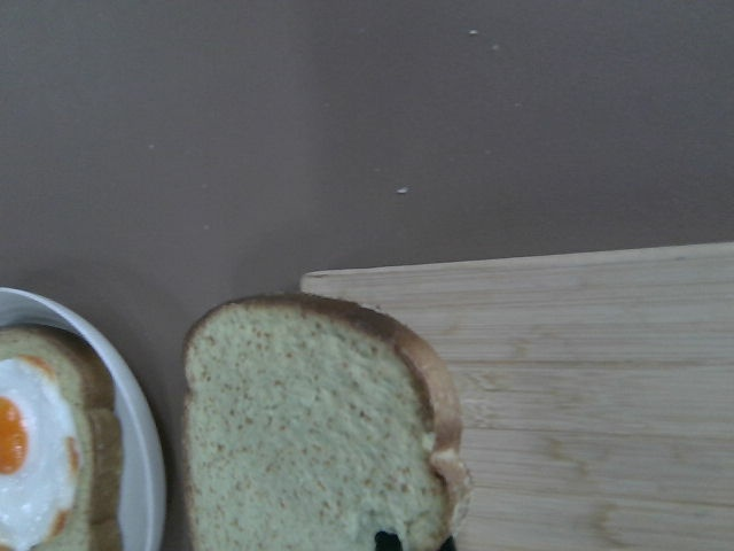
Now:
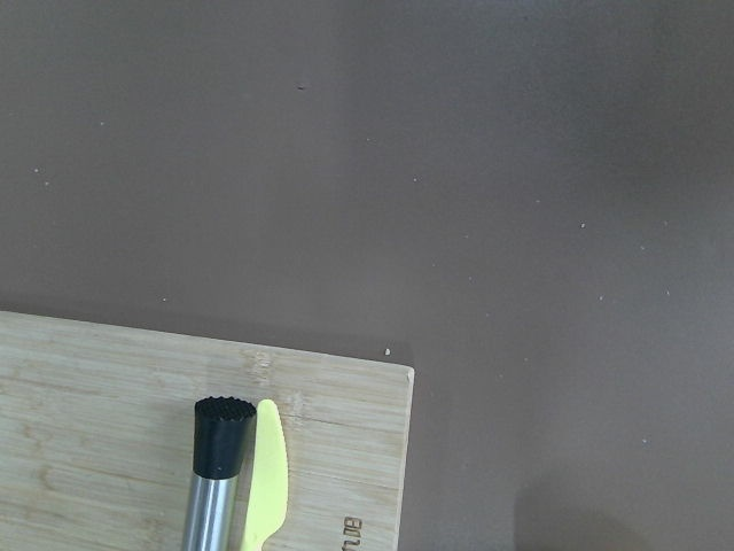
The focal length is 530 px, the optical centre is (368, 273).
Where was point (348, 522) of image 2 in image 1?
out of view
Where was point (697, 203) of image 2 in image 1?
out of view
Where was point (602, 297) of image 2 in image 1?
out of view
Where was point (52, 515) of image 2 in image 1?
out of view
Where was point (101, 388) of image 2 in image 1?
[706, 353]
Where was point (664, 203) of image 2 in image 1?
out of view
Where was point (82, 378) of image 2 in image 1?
[659, 340]
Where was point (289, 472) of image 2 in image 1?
out of view
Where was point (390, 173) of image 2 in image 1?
out of view
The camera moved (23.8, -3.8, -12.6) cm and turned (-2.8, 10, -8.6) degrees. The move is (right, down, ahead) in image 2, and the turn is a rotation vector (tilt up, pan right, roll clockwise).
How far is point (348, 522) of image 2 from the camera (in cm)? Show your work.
Match in image 1: out of view, so can't triangulate
Depth ≈ 29.4 cm
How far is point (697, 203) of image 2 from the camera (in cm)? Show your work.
Match in image 1: out of view, so can't triangulate
Depth ≈ 27.2 cm
